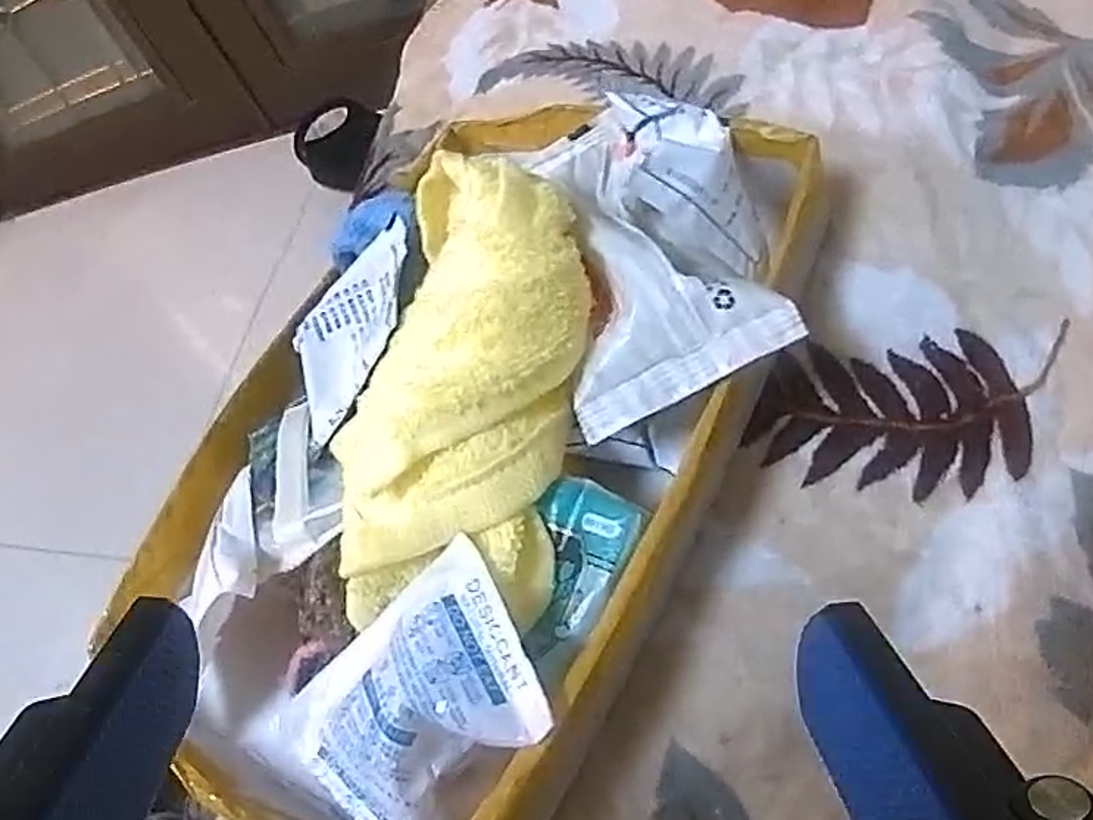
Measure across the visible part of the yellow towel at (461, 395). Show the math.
True size ≈ 12.5 cm
Endpoints: (434, 557), (501, 157)
Size in the image = √((501 - 434)² + (557 - 157)²) = 406 px
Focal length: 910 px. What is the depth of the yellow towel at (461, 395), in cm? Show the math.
Depth = focal length × true size / size in the image = 910 × 12.5 / 406 = 28.0 cm
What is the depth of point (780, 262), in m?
0.299
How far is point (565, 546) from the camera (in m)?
0.266
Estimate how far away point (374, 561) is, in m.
0.260
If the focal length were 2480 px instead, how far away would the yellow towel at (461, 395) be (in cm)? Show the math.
Depth = focal length × true size / size in the image = 2480 × 12.5 / 406 = 76.4 cm
